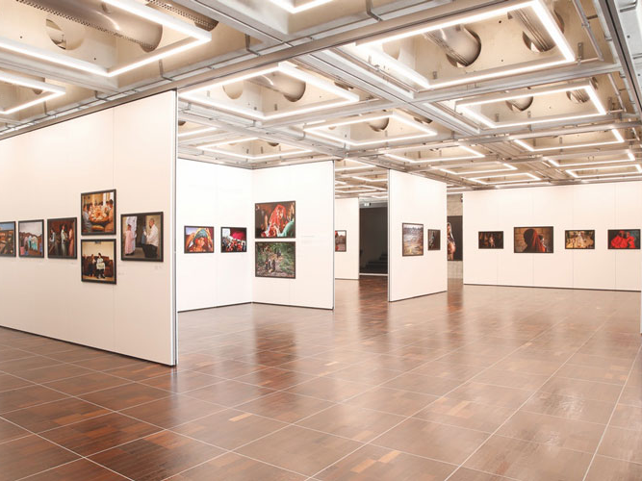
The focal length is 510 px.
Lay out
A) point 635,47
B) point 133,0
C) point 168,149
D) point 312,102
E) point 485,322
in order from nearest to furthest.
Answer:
point 133,0 → point 635,47 → point 168,149 → point 312,102 → point 485,322

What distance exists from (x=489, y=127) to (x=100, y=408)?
37.5 feet

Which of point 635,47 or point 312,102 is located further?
point 312,102

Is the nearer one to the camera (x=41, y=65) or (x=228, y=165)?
(x=41, y=65)

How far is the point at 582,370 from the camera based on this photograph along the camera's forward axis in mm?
9081

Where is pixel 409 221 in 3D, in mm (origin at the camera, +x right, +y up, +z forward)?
(3640, 773, 21056)

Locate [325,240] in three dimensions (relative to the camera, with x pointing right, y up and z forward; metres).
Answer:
(0.16, -0.02, 17.28)

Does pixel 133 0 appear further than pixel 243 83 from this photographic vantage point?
No

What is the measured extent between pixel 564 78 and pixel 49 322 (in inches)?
474

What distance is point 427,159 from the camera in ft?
60.7

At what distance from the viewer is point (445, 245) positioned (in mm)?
24021

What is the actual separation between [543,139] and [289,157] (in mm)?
8218

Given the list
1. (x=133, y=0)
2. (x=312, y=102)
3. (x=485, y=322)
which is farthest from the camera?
(x=485, y=322)

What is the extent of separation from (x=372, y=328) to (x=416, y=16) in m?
8.55

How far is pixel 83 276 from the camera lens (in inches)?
427

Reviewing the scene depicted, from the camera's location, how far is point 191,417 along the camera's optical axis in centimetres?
648

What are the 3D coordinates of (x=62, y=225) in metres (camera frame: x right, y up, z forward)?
(-5.89, 0.34, 11.36)

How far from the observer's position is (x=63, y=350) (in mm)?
10473

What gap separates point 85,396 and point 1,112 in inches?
293

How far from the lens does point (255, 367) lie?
9.14 m

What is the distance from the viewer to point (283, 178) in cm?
1814

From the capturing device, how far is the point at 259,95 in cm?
1191

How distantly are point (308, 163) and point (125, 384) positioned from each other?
1110cm
